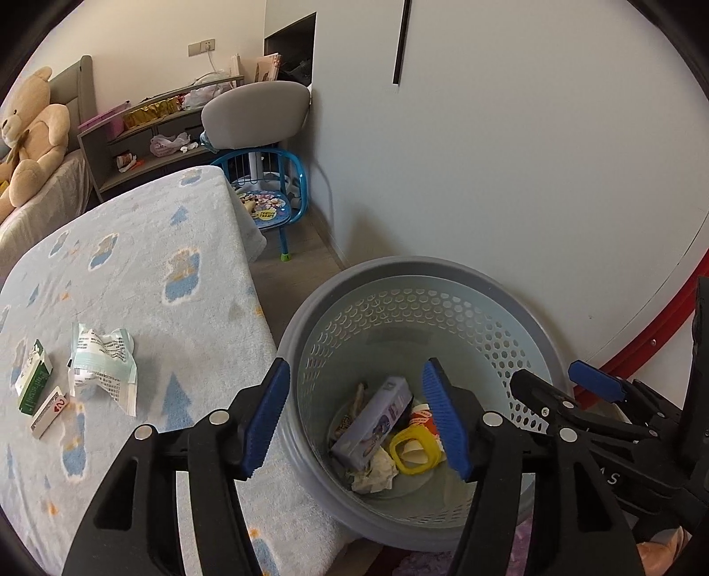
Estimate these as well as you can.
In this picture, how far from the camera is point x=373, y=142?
about 20.5 inches
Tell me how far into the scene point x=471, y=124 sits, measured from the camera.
about 11.6 inches
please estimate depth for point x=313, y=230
about 41.4 inches
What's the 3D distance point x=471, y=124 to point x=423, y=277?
about 9.3 inches
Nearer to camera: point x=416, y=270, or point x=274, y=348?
point x=274, y=348
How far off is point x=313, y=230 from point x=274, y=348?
about 35.2 inches
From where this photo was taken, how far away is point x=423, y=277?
about 11.1 inches
